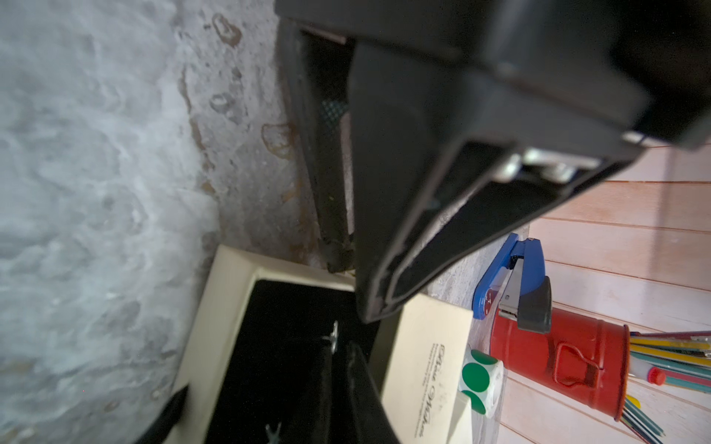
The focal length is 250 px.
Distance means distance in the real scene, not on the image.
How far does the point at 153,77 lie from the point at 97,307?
5.8 cm

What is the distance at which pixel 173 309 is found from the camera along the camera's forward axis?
75mm

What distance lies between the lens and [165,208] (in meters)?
0.07

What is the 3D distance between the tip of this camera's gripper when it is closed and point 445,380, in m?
0.07

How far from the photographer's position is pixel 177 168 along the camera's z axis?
7.2cm

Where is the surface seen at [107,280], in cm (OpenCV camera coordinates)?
(-6.0, 1.5, 6.4)

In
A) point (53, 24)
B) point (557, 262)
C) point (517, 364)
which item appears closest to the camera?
point (53, 24)

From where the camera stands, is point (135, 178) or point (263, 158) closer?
point (135, 178)

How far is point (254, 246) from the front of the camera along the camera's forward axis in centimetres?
9.0

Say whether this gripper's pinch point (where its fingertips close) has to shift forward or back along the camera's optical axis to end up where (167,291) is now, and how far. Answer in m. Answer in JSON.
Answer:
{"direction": "back", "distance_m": 0.022}

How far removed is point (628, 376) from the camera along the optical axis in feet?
0.79

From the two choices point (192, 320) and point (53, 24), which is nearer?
point (53, 24)

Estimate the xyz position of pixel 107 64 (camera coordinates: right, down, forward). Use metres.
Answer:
(-0.057, -0.035, 0.060)

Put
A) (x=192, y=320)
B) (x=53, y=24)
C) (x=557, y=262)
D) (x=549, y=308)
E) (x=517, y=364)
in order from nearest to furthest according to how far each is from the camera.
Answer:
(x=53, y=24), (x=192, y=320), (x=549, y=308), (x=517, y=364), (x=557, y=262)

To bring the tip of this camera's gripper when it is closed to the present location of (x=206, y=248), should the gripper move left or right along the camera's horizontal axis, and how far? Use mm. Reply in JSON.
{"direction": "left", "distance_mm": 43}

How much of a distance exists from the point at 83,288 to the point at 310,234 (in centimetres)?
6.9

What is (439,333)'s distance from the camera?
0.406ft

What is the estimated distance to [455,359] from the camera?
0.14m

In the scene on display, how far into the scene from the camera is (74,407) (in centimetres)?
6.2

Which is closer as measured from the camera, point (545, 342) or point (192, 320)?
point (192, 320)

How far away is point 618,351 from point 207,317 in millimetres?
380

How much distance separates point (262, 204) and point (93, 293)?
49 millimetres

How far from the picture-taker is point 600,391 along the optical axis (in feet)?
0.82

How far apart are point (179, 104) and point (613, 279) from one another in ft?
1.92

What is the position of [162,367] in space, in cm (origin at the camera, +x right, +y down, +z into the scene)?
(-5.3, 4.1, 7.4)

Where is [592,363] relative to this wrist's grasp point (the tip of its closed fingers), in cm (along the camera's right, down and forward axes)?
(25.8, 8.7, 16.0)
